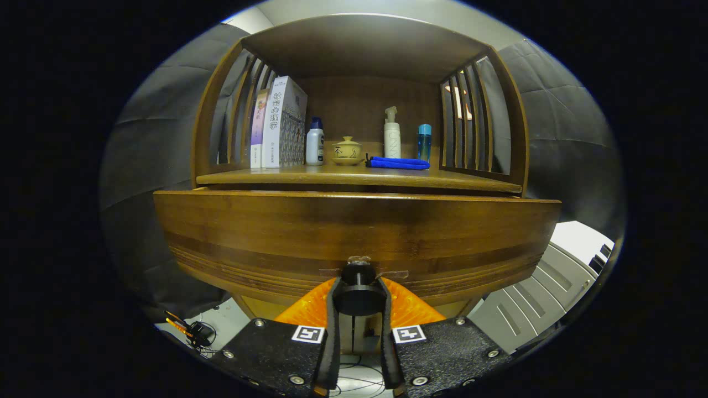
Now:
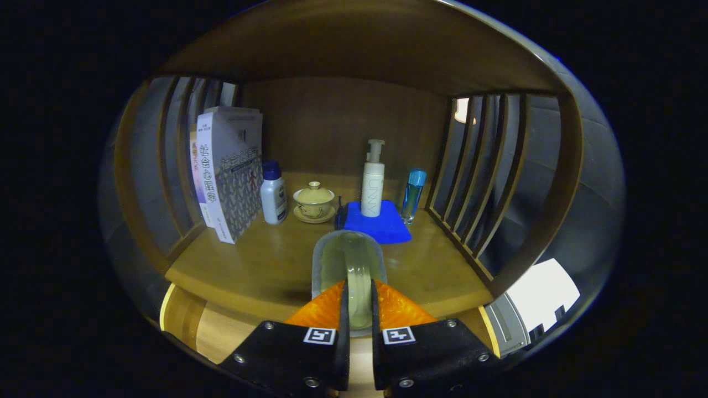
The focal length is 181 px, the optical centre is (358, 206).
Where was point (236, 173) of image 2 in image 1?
[291, 121]
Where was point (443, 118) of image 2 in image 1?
[437, 98]
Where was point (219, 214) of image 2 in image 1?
[276, 138]
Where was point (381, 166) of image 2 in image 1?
[397, 124]
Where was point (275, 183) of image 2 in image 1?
[319, 131]
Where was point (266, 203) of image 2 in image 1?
[310, 144]
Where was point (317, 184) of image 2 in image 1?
[350, 138]
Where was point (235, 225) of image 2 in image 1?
[283, 155]
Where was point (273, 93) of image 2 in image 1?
[312, 86]
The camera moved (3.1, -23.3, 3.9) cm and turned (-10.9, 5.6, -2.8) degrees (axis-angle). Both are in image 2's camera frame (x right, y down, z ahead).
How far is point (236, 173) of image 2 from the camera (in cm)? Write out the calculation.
In image 1: (291, 121)
Lens distortion: too large to triangulate
Depth by eye: about 25.0 cm
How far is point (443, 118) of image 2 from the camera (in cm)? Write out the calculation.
In image 1: (437, 98)
Lens distortion: too large to triangulate
Depth by eye: about 36.6 cm
